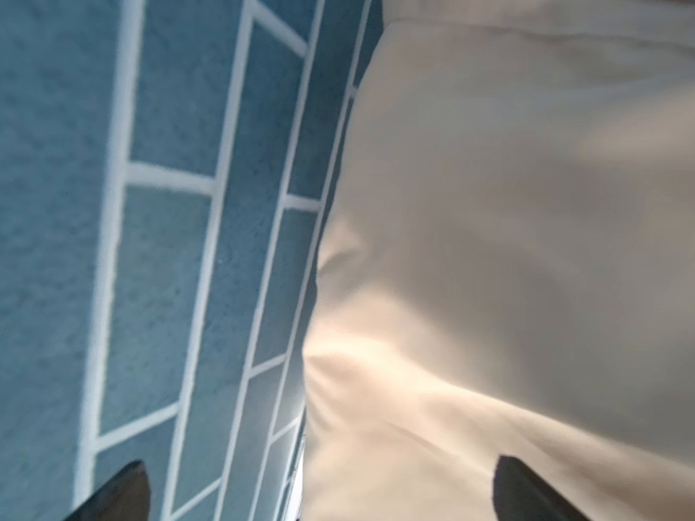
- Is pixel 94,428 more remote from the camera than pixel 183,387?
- Nope.
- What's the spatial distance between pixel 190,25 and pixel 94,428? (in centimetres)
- About 14.2 cm.
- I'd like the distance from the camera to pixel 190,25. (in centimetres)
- About 11.9 cm.
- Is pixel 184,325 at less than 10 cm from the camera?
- Nope.
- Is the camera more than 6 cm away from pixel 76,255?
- Yep.
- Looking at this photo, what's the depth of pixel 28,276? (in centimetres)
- About 9.6 cm.
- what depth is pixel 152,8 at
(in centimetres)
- About 10.7 cm.
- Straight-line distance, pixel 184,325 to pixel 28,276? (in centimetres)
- About 6.6 cm.
